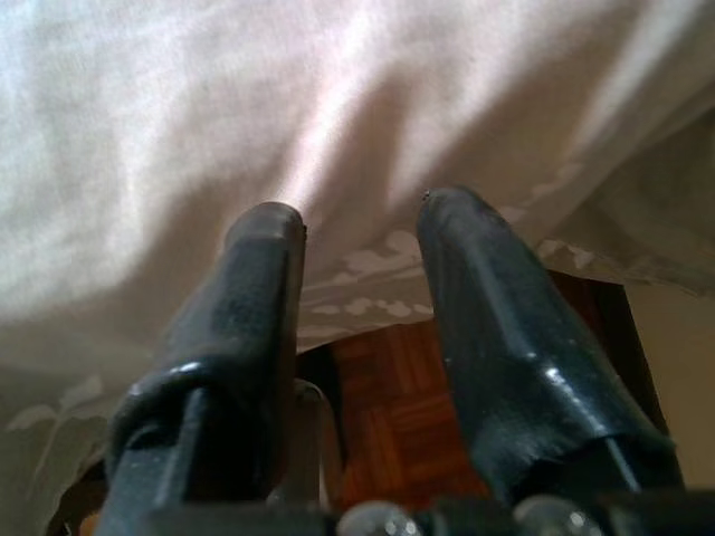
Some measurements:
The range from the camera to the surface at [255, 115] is 0.120 m.
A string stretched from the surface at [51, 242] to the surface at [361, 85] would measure 0.094 m.
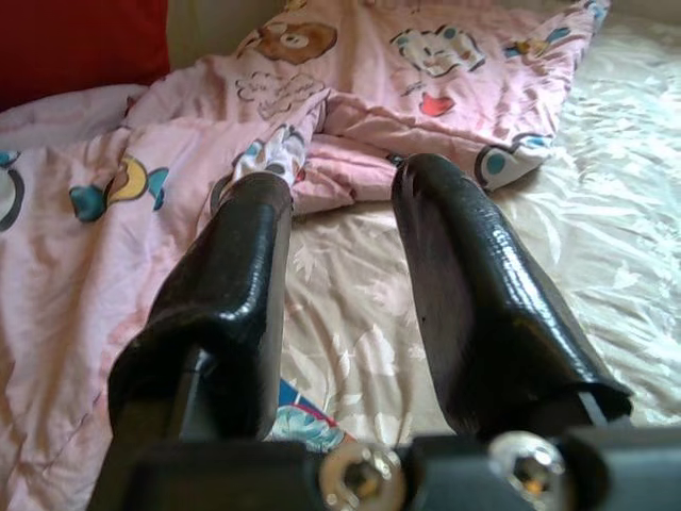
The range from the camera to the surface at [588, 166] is 0.683 m.
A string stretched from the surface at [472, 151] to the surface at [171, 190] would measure 0.393 m.
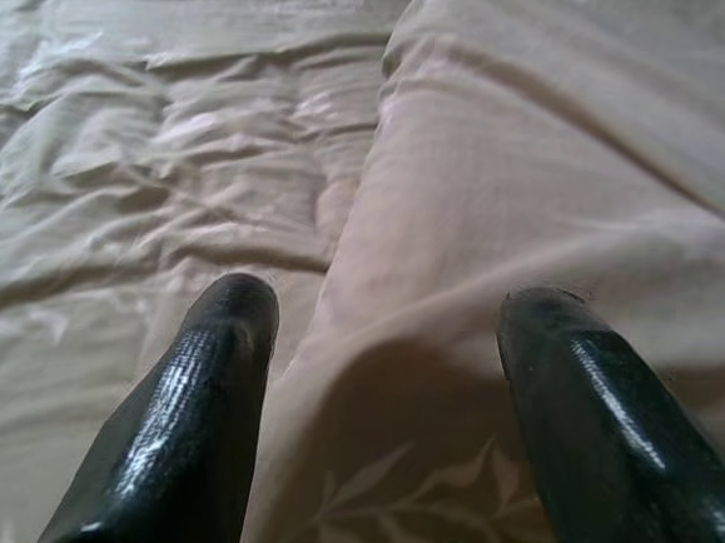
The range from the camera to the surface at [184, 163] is 0.474 m.
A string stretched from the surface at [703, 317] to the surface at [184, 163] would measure 0.423 m.
